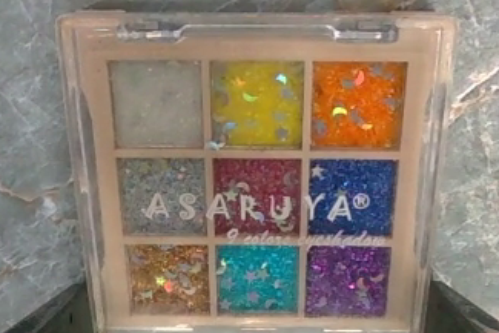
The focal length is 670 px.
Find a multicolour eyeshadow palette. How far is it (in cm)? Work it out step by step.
Position in the image: (254, 118)
Endpoints: (75, 180), (433, 182)
Size in the image = sqrt((433 - 75)^2 + (182 - 180)^2) = 358 px
Actual size: about 7.4 cm
Distance = focal length * actual size / size in the image = 670 * 7.4 / 358 = 13.8 cm
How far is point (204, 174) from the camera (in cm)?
13.5
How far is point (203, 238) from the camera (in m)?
0.141
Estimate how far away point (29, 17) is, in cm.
12.6
